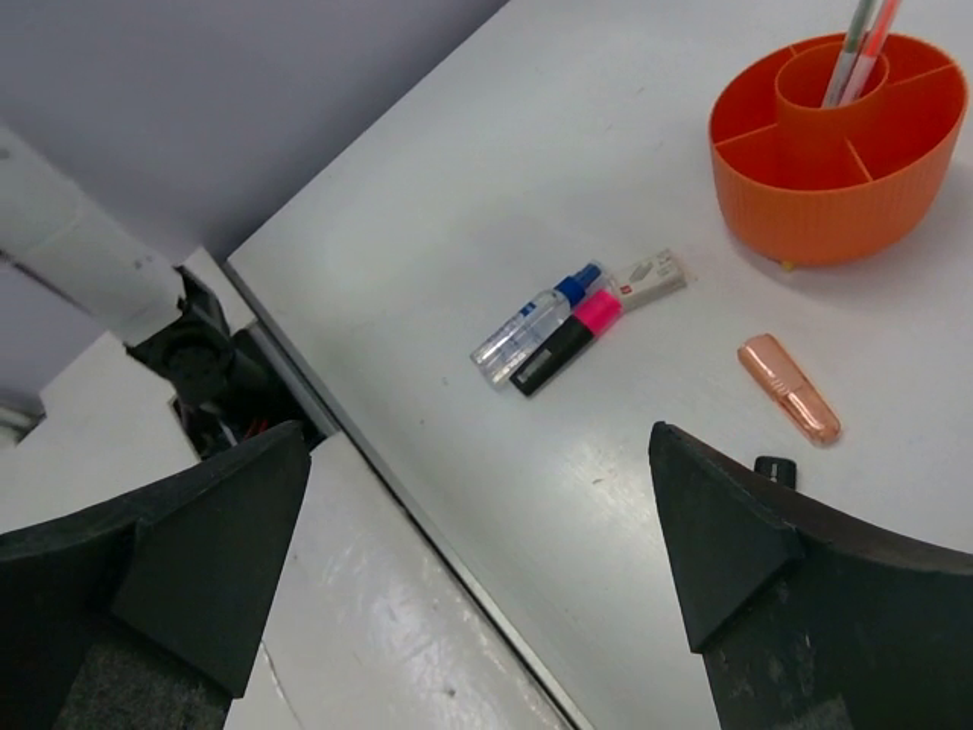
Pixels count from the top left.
<question>What lateral correction lines the TCP up with the blue cap seen at (575, 288) (inches)? Digits only. Count right as positive.</question>
<answer>2.6</answer>
<question>how far ahead of the gripper tips is the orange organiser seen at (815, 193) along its axis
(in inches) Digits only.</question>
<answer>8.9</answer>
<question>The gripper tips — how far from the pink-black highlighter (inches)? Digits only.</question>
<answer>13.4</answer>
<question>Is the gripper going to be short of the blue cap seen at (575, 288) even after moving 6 in in the direction it points? True or false?</question>
<answer>True.</answer>
